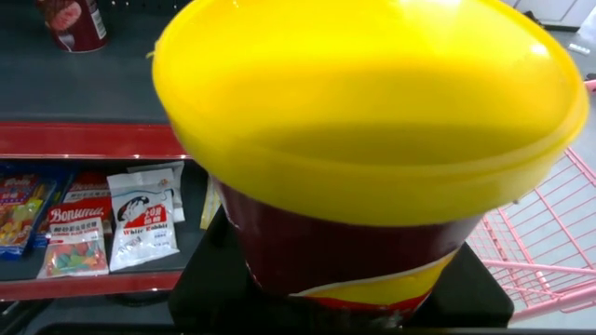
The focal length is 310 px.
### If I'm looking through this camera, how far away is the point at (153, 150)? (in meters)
0.347 meters.

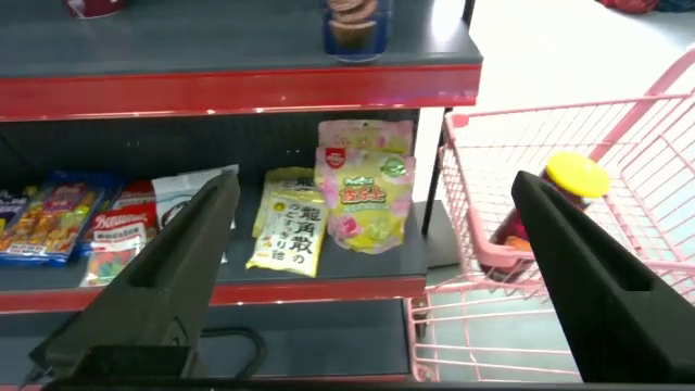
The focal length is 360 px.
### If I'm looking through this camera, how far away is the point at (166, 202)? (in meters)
0.725 meters.

